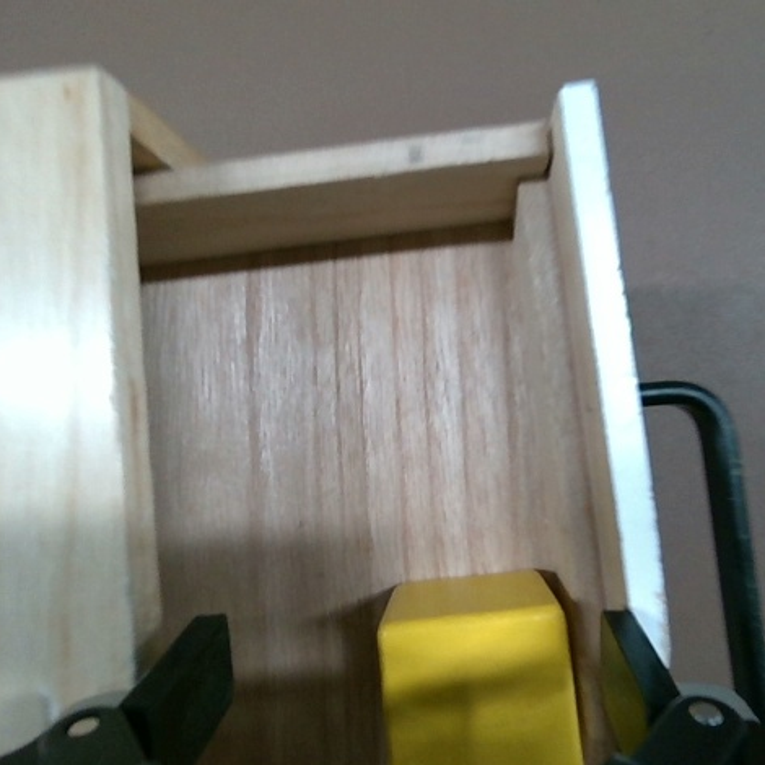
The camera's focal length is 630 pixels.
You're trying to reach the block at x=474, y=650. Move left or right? right
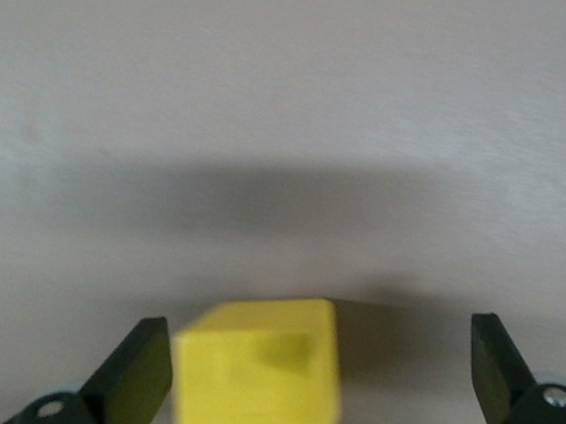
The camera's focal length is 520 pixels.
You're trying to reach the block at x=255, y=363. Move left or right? left
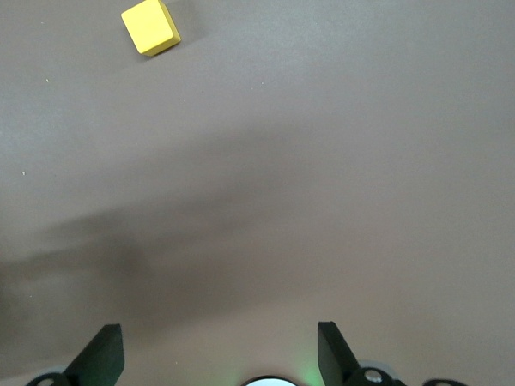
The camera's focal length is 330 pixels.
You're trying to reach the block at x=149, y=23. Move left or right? left
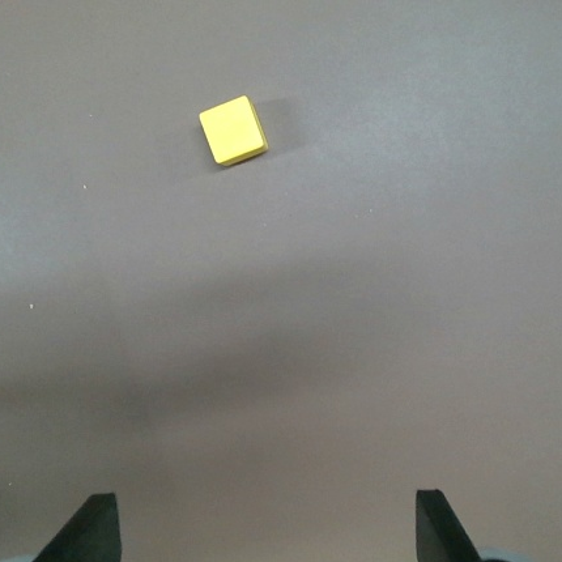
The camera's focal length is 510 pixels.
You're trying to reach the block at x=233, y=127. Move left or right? left
